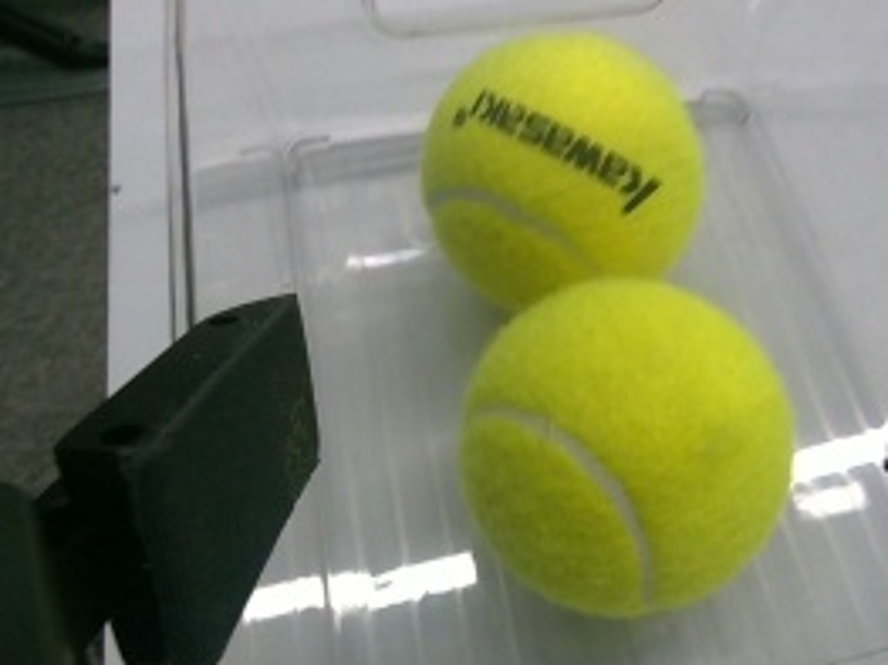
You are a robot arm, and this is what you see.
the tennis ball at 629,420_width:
65mm
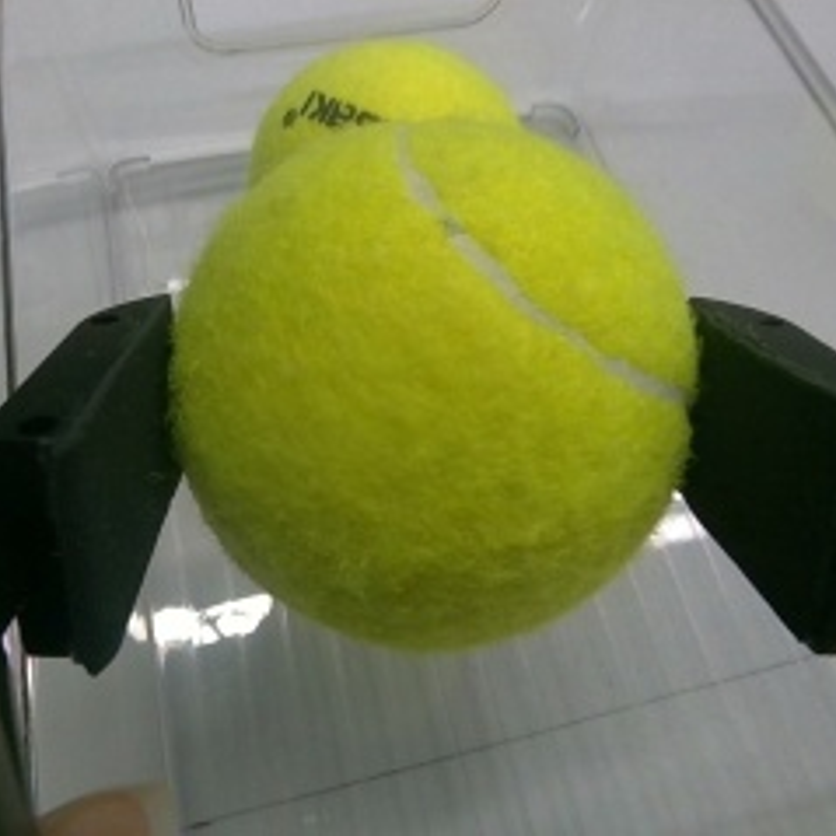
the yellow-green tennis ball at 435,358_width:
65mm
